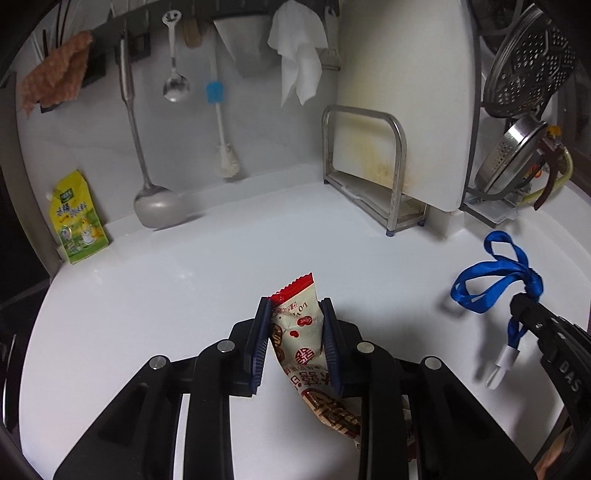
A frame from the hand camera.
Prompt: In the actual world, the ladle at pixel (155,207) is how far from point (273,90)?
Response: around 28.7cm

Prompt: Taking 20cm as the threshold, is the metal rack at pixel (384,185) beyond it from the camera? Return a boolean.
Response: true

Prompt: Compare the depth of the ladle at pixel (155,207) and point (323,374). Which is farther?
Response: the ladle at pixel (155,207)

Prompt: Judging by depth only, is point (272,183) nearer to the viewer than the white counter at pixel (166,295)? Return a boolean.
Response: false

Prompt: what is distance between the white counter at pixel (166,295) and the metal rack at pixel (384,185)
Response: around 32.7cm

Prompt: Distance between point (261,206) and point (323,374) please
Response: around 34.6cm

